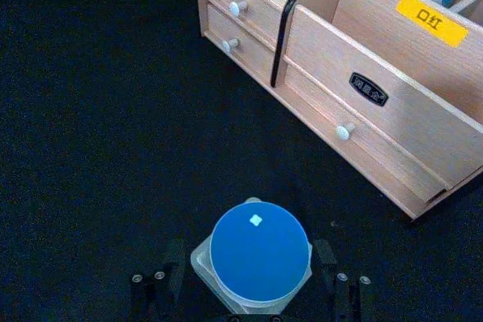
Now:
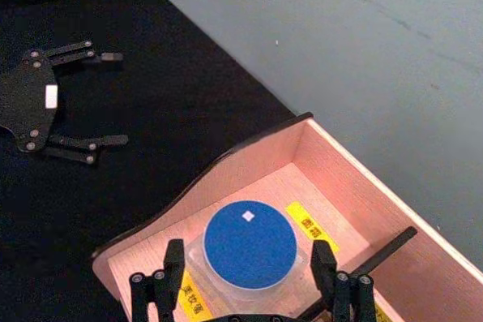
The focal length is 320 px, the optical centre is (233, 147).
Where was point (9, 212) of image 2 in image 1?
out of view
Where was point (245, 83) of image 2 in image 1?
out of view
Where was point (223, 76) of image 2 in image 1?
out of view
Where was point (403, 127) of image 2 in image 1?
out of view
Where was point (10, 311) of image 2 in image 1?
[118, 46]
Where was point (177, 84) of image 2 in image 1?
out of view
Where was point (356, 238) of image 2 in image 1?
out of view
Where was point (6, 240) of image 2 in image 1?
[96, 12]
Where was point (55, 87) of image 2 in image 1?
out of view
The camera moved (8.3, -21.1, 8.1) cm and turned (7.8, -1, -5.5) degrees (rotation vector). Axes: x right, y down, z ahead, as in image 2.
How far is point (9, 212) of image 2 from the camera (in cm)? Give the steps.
Same point in image 1: out of view, so can't triangulate
Depth: about 32.9 cm
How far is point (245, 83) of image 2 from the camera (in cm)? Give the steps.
Same point in image 1: out of view, so can't triangulate
Depth: about 49.5 cm
